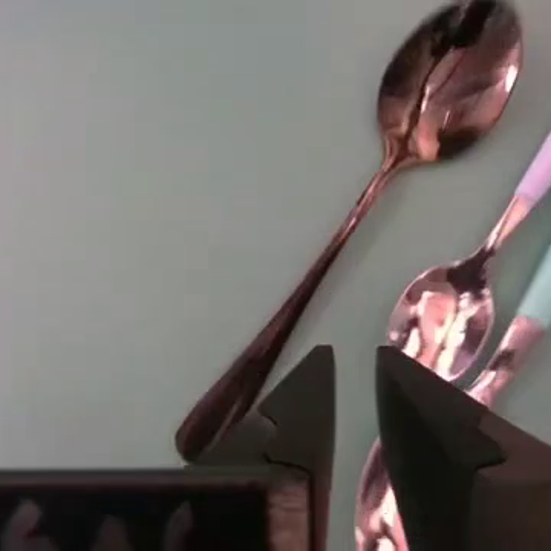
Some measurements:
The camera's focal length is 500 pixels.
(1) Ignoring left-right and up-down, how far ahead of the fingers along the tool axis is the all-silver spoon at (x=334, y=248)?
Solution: 5.7 centimetres.
